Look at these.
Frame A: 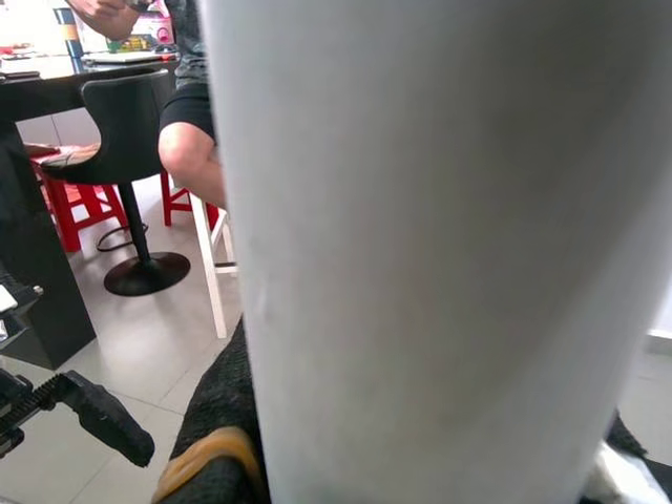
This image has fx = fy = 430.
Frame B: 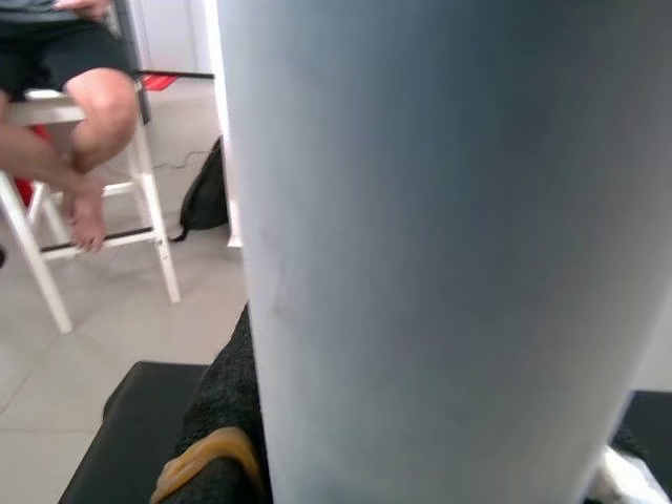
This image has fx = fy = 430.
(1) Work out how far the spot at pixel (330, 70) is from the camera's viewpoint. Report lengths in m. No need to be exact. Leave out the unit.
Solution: 0.04
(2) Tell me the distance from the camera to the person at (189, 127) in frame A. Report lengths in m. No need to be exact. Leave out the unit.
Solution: 0.97
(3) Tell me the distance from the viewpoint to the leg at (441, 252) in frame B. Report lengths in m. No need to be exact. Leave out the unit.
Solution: 0.04
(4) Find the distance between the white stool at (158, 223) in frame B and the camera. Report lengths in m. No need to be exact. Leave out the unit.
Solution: 1.20
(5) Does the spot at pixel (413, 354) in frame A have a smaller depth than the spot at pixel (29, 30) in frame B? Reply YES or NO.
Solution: YES.
